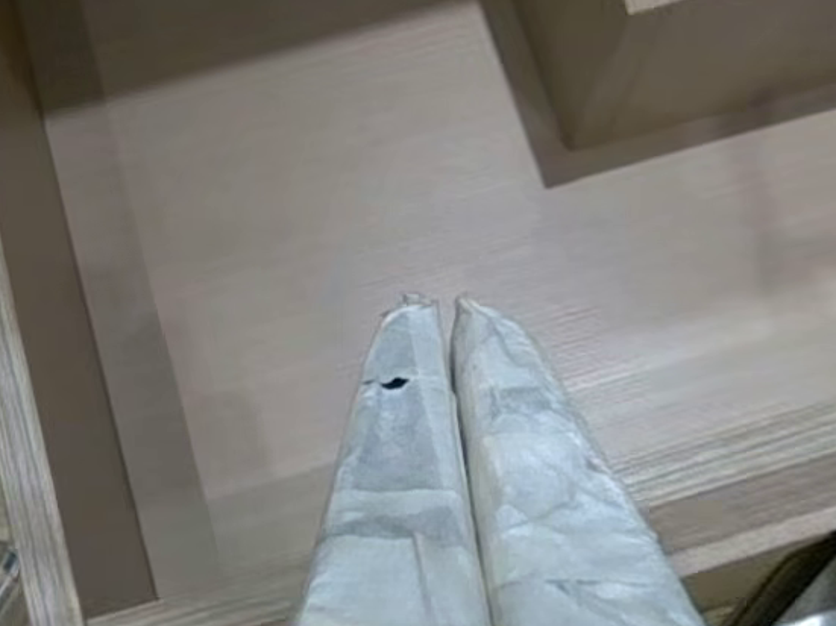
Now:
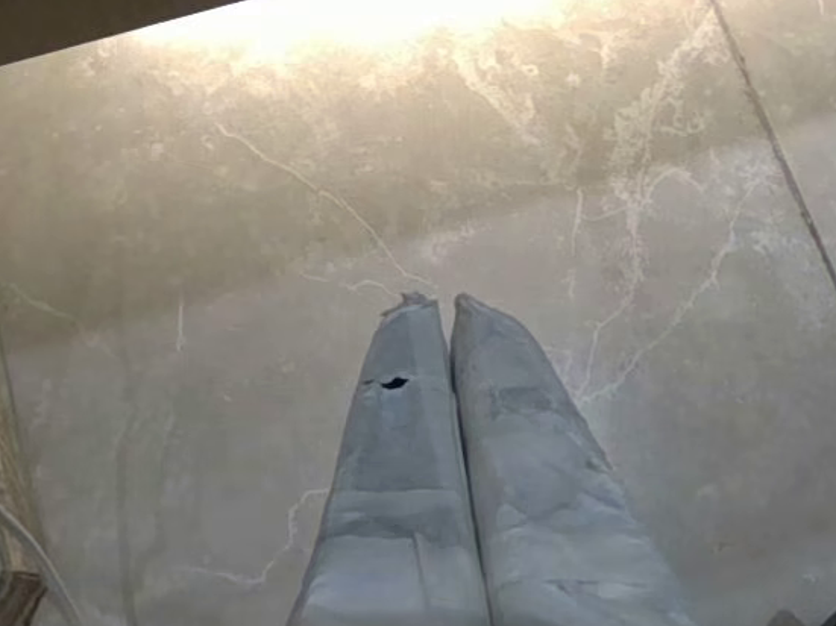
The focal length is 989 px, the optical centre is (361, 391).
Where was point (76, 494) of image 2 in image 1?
hidden
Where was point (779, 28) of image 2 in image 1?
hidden
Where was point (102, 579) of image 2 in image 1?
hidden
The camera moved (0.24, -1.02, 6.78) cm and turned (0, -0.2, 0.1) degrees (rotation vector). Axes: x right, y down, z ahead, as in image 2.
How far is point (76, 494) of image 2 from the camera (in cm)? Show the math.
Same point in image 1: hidden, so can't triangulate
Estimated depth ~ 65.0 cm
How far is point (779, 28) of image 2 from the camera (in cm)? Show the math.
Same point in image 1: hidden, so can't triangulate
Estimated depth ~ 72.9 cm
